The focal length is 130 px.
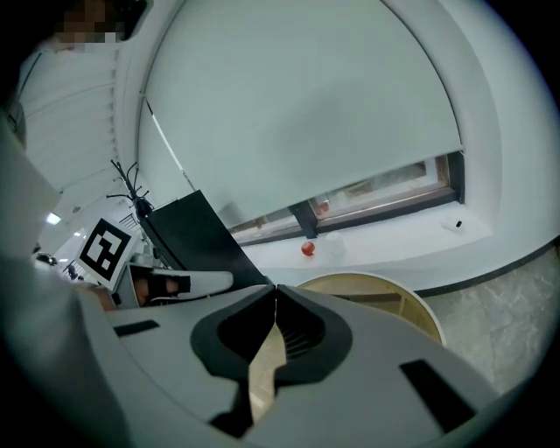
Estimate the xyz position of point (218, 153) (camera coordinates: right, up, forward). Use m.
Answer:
(-0.398, 0.444, 0.761)

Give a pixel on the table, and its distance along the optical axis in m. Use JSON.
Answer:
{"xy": [385, 288], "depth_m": 0.330}

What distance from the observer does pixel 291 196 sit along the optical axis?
708mm

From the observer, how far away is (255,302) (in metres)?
0.078

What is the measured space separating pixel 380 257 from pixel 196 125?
130.7 cm

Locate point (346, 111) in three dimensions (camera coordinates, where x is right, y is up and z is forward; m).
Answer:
(0.252, 0.419, 0.386)

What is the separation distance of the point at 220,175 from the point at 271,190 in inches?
16.49

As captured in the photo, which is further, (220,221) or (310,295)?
(220,221)

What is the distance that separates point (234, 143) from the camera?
2.207ft

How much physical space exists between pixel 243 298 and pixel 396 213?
82.0 centimetres

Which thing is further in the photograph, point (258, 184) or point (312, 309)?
point (258, 184)

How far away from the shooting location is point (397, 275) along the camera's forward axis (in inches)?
17.01

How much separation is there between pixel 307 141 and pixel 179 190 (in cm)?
144.3

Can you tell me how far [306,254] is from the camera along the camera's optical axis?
72.9 cm

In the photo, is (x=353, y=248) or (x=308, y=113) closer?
(x=308, y=113)

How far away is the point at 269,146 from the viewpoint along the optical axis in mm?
602

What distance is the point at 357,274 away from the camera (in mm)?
415

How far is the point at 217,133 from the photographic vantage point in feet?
2.220
